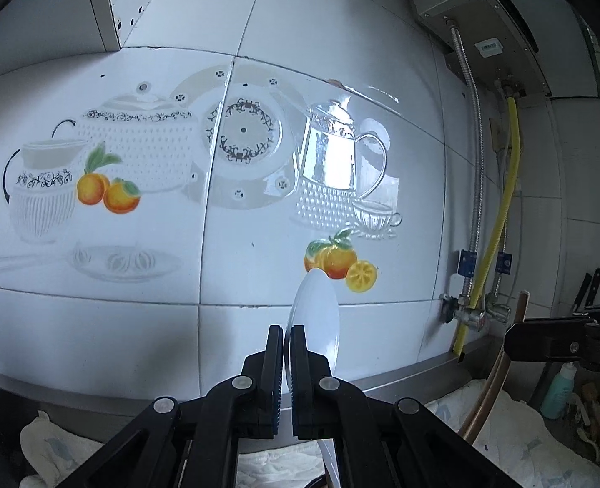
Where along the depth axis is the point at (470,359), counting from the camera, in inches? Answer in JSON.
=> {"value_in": 16.1}
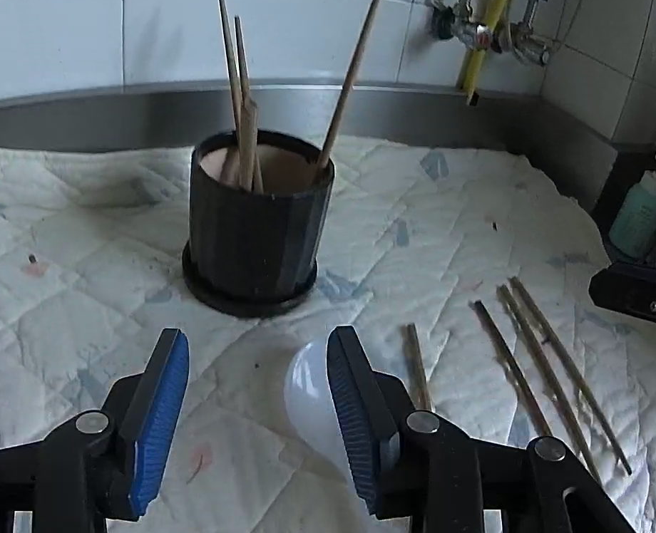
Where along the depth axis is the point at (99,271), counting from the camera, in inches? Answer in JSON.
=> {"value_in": 13.1}
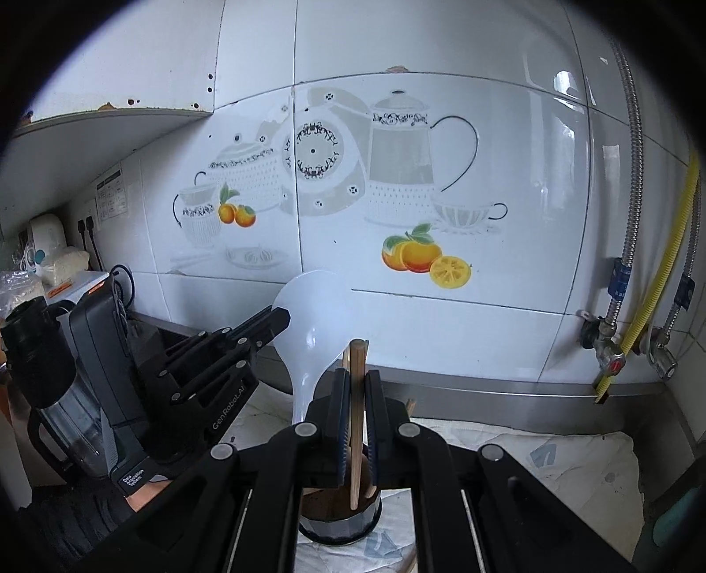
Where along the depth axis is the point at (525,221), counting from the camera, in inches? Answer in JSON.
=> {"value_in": 9.2}
